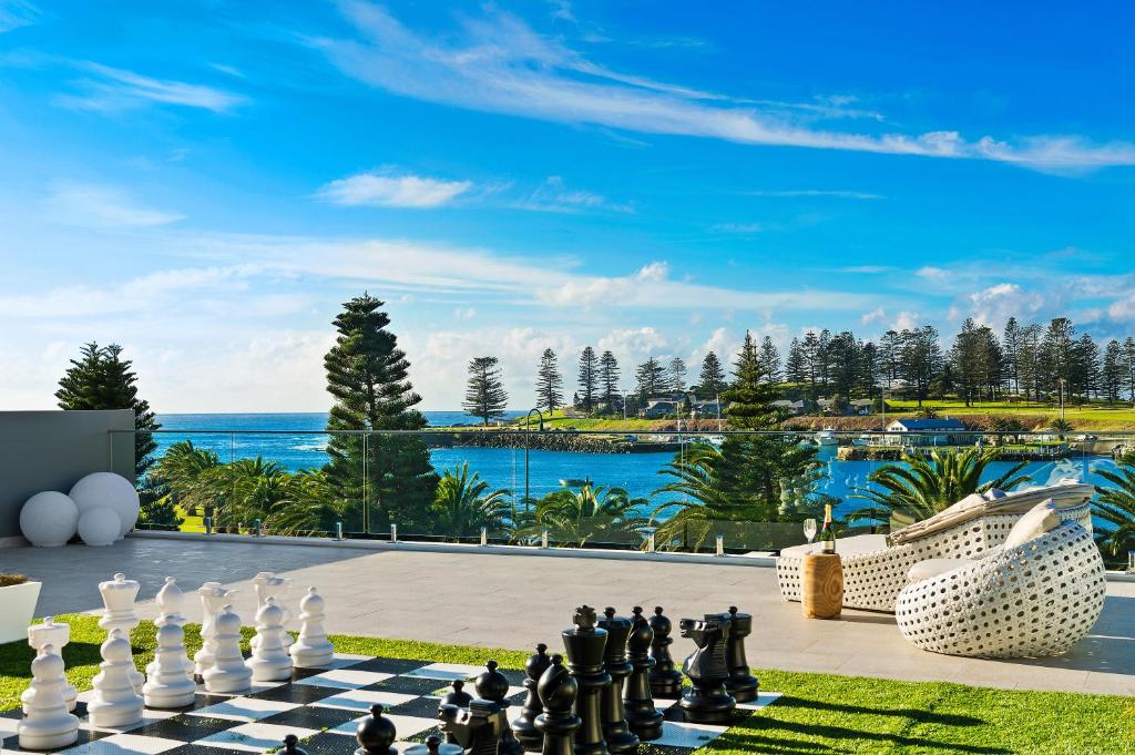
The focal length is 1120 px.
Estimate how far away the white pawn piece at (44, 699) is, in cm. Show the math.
Edge pixels: (48, 647), (48, 750)
Actual size ≈ 33.2 cm
Size in the image = 750 − 647 = 103 px
Depth = focal length × actual size ÷ size in the image = 1120 × 33.2 ÷ 103 = 361.0 cm
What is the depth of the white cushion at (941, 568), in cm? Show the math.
Edge pixels: (905, 581), (972, 558)
Actual size ≈ 34.7 cm
Size in the image = √((972 − 905)² + (581 − 558)²) = 71 px
Depth = focal length × actual size ÷ size in the image = 1120 × 34.7 ÷ 71 = 547.4 cm
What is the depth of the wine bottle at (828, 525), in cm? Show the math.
Edge pixels: (828, 503), (828, 554)
Actual size ≈ 29.1 cm
Size in the image = 554 − 503 = 51 px
Depth = focal length × actual size ÷ size in the image = 1120 × 29.1 ÷ 51 = 639.1 cm
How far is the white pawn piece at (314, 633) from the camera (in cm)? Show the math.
Edge pixels: (310, 587), (326, 667)
Actual size ≈ 33.9 cm
Size in the image = √((326 − 310)² + (667 − 587)²) = 82 px
Depth = focal length × actual size ÷ size in the image = 1120 × 33.9 ÷ 82 = 463.0 cm
